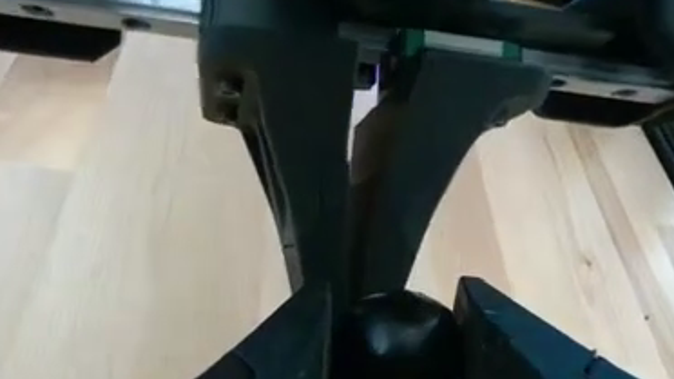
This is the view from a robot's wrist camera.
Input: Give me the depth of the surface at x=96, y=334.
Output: 8.9 in.
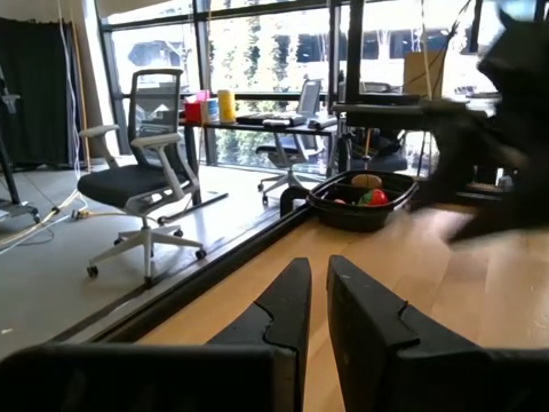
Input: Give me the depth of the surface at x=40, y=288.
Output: 78.3 in.
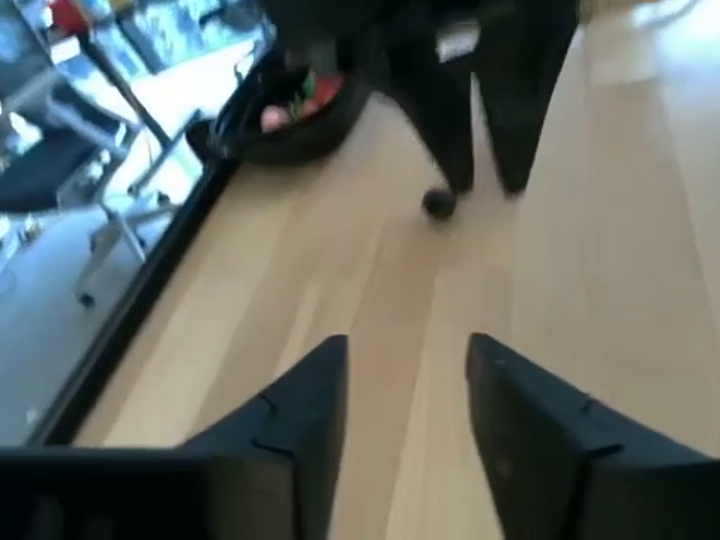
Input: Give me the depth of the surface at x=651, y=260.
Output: 9.7 in.
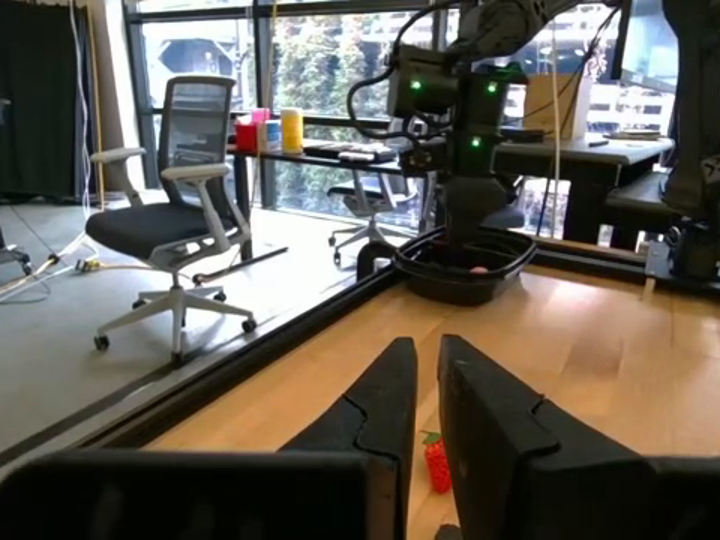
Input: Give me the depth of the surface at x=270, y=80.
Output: 138.2 in.
